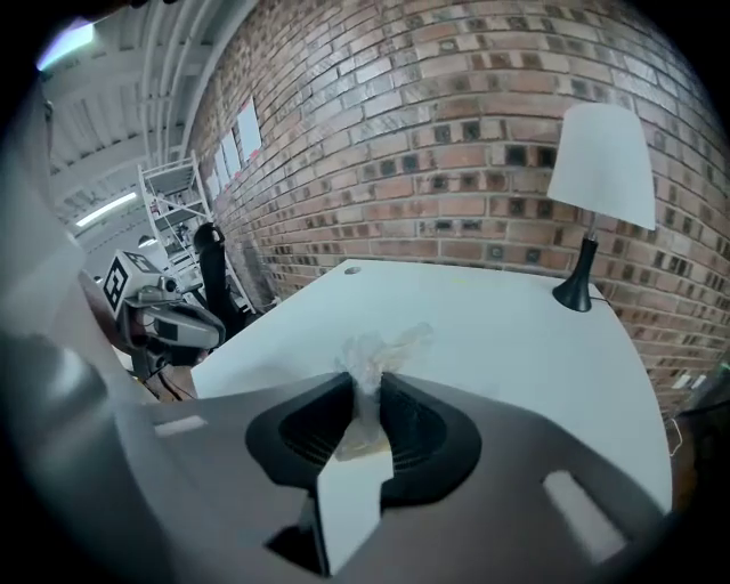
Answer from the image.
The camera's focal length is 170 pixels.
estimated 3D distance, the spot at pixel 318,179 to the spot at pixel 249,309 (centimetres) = 200.7
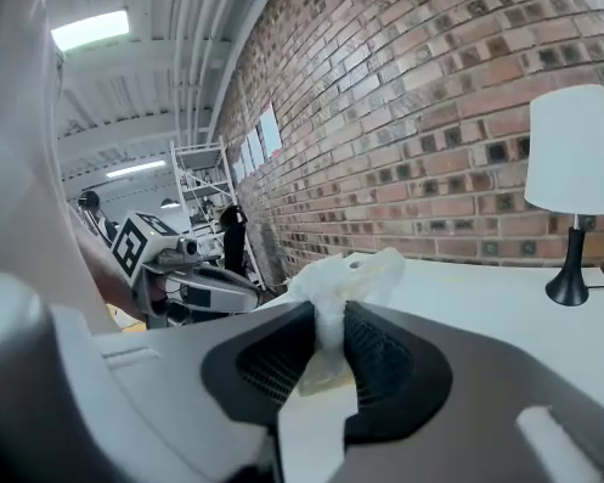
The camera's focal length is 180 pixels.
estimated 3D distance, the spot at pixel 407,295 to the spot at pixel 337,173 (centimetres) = 52.8
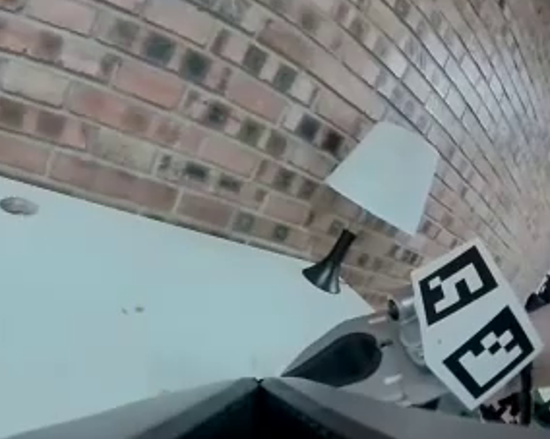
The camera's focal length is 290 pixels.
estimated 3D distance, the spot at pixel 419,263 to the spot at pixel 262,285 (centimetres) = 77.8
